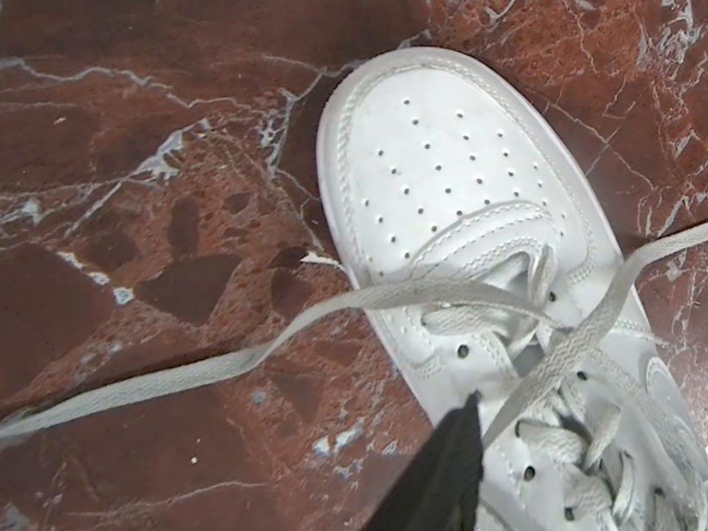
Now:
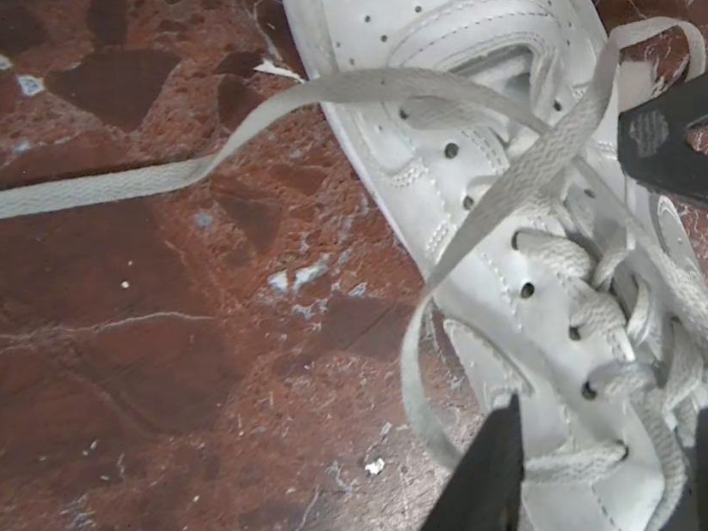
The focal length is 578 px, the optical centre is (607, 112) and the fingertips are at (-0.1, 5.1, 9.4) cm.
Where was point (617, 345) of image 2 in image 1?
[604, 526]
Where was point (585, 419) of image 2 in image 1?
out of view
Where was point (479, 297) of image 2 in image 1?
[490, 478]
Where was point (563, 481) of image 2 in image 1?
out of view
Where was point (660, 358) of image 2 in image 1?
out of view
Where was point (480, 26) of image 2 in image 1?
[485, 238]
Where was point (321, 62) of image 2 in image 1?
[356, 270]
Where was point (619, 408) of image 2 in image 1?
out of view
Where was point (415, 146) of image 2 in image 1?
[434, 347]
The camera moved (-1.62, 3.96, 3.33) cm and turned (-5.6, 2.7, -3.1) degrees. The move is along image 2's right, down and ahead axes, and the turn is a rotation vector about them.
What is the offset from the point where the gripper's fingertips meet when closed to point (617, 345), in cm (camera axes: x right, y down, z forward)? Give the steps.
In image 1: (604, 526)
Lens distortion: small, but non-square pixels can throw off triangulation
Depth ≈ 13.7 cm
Right of the camera ≈ 0.2 cm
Down from the camera ≈ 5.2 cm
Offset = (right, down, depth) - fingertips = (0.2, 5.2, 13.7) - (-0.1, 5.1, 9.4) = (0.3, 0.1, 4.3) cm
If I closed now, would that point be between the fingertips? no
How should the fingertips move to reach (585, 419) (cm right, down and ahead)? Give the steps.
In image 1: out of view, so can't triangulate
Depth ≈ 13.6 cm
Right of the camera ≈ -0.5 cm
Down from the camera ≈ 6.7 cm
Offset = (right, down, depth) - fingertips = (-0.5, 6.7, 13.6) - (-0.1, 5.1, 9.4) = (-0.4, 1.6, 4.2) cm
If I closed now, would that point be between the fingertips? no
